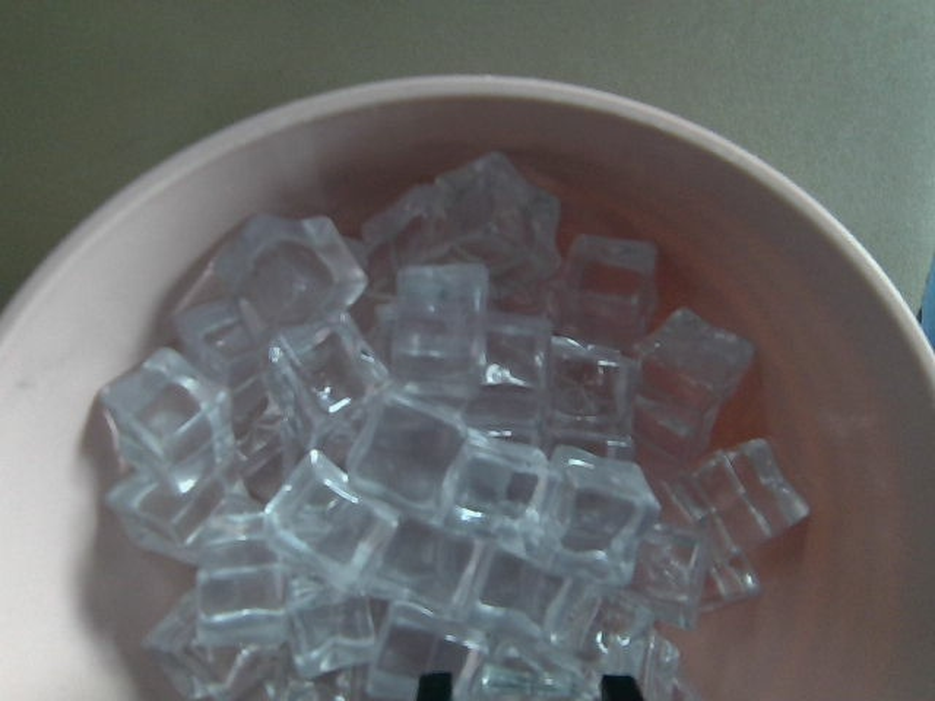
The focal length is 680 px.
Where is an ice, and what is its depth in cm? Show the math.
Pixel: (167, 412)
Edges: (136, 370), (209, 472)
Size in the image = sqrt((209 - 136)^2 + (472 - 370)^2) = 125 px
Physical size ≈ 2.9 cm
Distance from the camera = focal length * physical size / size in the image = 680 * 2.9 / 125 = 15.8 cm
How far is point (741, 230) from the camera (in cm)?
13.9
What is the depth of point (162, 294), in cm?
14.8
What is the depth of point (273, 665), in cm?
16.9
